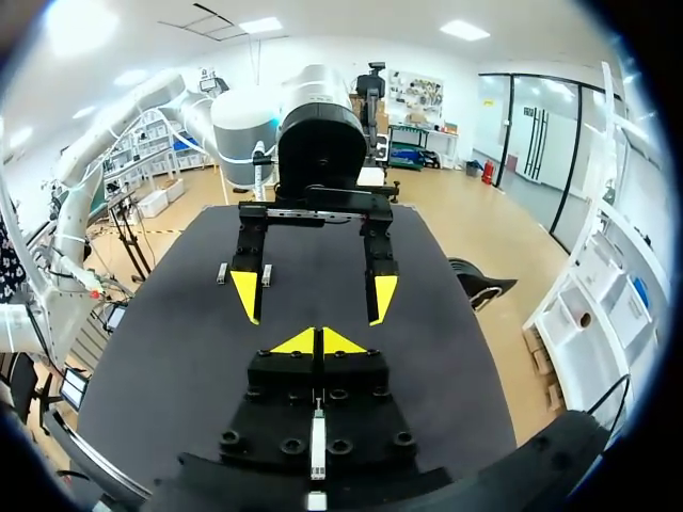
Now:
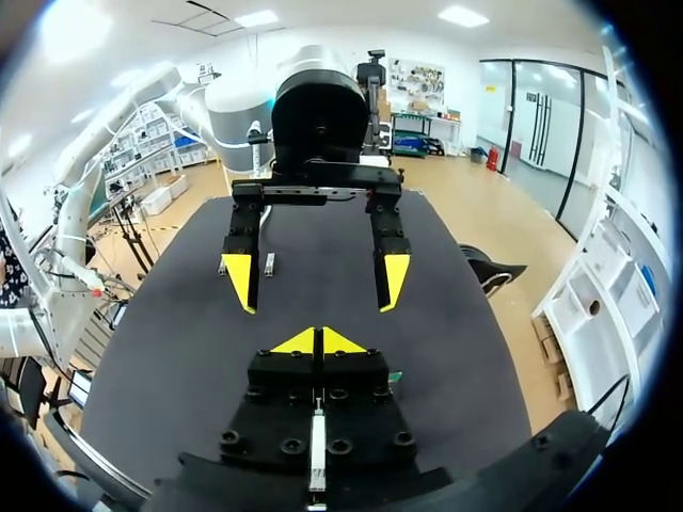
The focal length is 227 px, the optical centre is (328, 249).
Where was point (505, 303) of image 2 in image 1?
[496, 315]
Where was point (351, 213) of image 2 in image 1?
[346, 232]
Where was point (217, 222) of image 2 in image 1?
[214, 230]
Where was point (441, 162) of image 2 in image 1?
[436, 175]
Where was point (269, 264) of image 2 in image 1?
[266, 275]
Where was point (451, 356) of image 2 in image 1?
[439, 365]
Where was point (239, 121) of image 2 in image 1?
[243, 138]
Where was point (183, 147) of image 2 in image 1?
[181, 151]
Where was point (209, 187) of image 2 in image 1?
[206, 193]
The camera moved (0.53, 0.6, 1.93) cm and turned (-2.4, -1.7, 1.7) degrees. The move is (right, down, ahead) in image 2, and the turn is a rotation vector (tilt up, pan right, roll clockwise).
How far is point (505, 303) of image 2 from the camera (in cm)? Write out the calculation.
Same point in image 1: (496, 315)
Lens distortion: too large to triangulate
Depth by eye ≈ 112.3 cm
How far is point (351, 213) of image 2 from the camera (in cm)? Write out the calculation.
Same point in image 1: (346, 232)
Lens distortion: small
With the camera's turn undone = (346, 232) rotated by (2.4, 1.7, -1.7) degrees = (352, 222)
Disparity in y = 222 − 213 = 9 px, too small to triangulate
Depth by eye ≈ 52.8 cm
